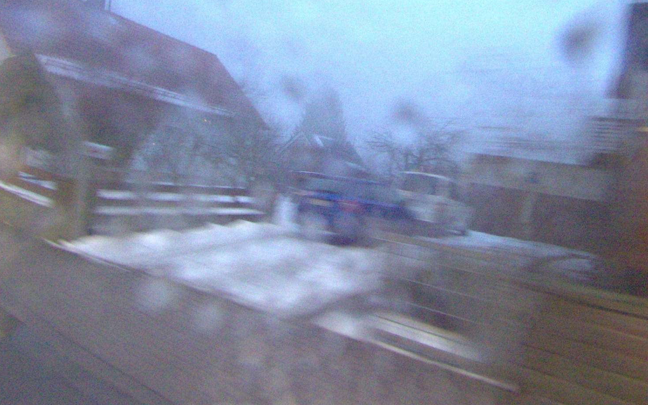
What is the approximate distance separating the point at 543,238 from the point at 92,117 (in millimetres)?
12279

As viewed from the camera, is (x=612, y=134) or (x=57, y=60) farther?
(x=57, y=60)

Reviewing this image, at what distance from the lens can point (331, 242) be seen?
30.5 ft

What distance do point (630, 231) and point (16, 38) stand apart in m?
21.4

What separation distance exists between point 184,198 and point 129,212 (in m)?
0.98

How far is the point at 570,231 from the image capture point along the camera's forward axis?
12.0ft

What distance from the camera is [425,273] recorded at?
4625 mm

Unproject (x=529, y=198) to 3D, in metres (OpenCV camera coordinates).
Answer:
(1.89, -0.04, 3.84)

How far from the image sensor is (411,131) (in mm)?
31697

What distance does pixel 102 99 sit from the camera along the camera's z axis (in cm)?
1264

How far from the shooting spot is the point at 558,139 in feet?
11.5

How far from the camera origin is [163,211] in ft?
26.6

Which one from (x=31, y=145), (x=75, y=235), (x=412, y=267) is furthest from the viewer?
(x=31, y=145)

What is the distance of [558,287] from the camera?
3317 millimetres

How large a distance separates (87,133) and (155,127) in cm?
183

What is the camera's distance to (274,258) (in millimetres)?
7336

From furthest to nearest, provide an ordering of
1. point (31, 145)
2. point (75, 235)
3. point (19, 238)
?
1. point (31, 145)
2. point (19, 238)
3. point (75, 235)

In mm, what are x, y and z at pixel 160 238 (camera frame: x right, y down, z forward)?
(-2746, 581, 7624)

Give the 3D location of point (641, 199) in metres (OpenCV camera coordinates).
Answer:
(2.82, -0.02, 3.61)

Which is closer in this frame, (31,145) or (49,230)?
(49,230)

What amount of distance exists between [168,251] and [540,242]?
5.56 metres

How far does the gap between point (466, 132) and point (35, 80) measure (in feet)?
32.0
